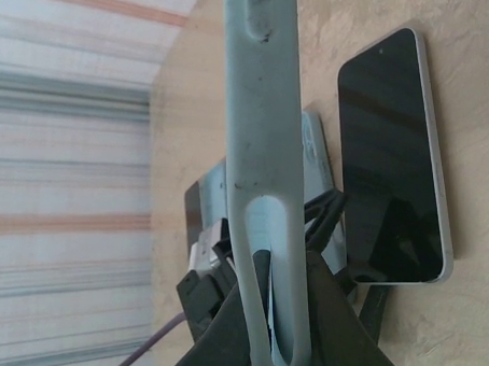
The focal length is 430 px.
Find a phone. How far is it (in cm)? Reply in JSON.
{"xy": [395, 212], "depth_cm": 23.9}
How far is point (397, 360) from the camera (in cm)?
25.0
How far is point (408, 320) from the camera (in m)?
0.245
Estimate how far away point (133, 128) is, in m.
0.914
